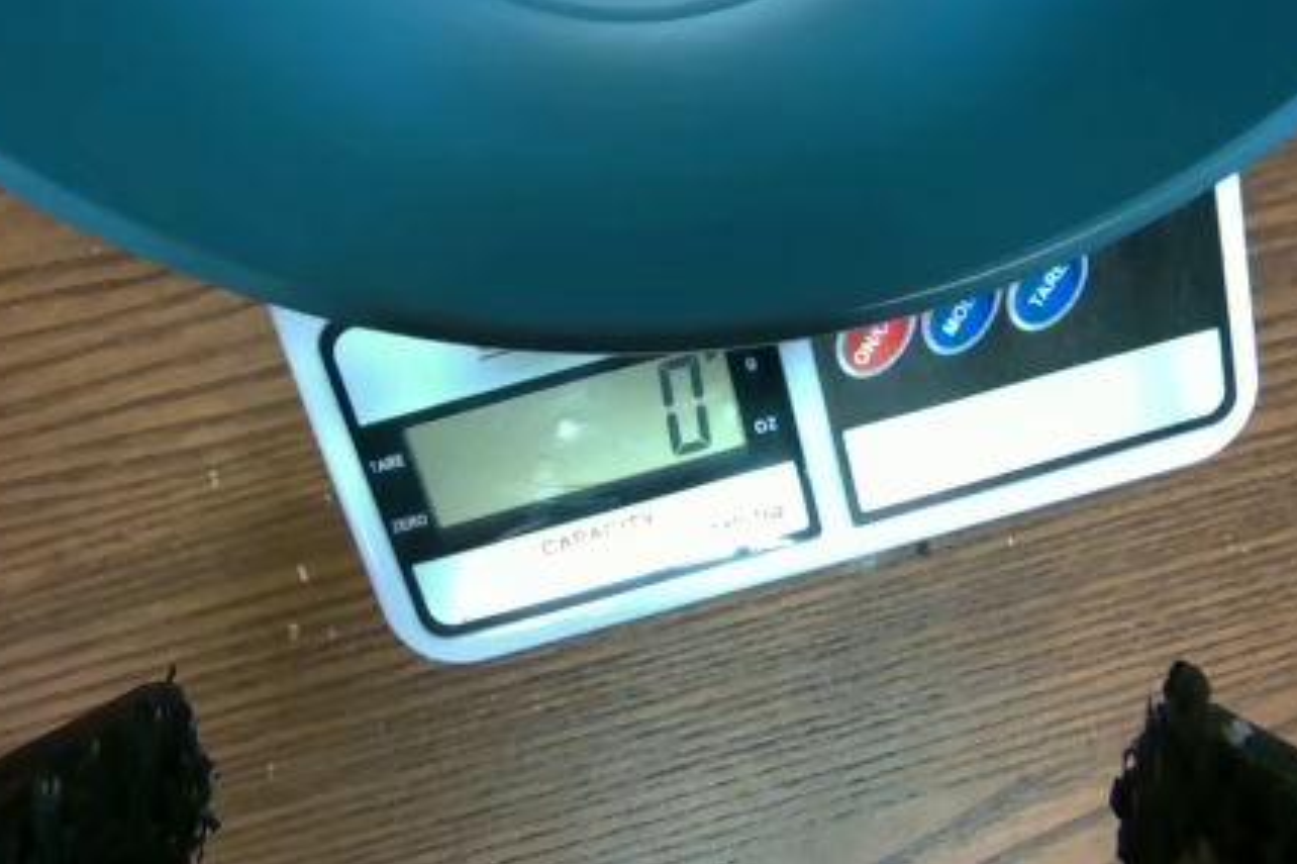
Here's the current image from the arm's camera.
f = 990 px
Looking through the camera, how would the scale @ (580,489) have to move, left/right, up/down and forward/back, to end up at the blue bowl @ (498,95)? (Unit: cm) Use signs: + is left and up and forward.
[0.7, 5.4, -3.1]
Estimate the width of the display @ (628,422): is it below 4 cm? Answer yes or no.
Yes.
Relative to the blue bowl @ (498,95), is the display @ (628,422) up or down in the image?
down
